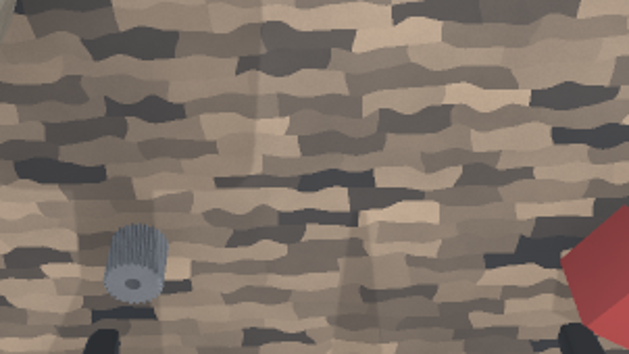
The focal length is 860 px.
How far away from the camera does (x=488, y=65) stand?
270 millimetres

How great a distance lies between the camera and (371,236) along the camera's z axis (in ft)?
1.04

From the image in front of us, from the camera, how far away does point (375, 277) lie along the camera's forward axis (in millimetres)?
331

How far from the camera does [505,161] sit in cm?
29.6

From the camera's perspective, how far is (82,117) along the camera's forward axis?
0.28 m

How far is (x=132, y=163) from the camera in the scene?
29.1 cm

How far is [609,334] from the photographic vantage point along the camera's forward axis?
30.5 centimetres

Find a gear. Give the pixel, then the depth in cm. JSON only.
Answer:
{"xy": [136, 263], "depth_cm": 29.5}
